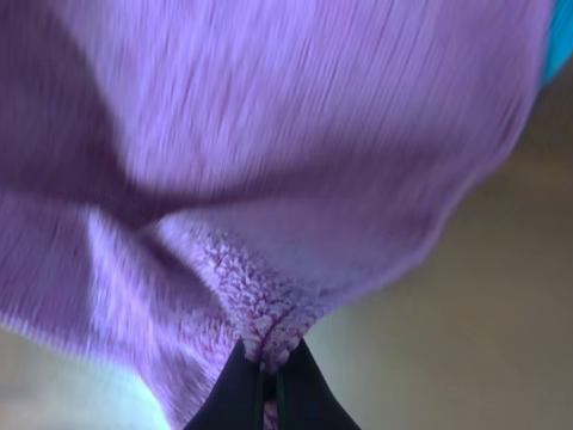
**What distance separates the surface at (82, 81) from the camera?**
19.6 cm

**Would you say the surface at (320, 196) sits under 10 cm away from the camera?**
Nope

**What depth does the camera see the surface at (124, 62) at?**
19.3 cm

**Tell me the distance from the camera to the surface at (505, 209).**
18.5 cm

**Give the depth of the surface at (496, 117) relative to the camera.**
17.8 cm

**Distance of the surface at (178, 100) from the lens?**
19.1 cm

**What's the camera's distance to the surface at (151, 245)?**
18.1 cm

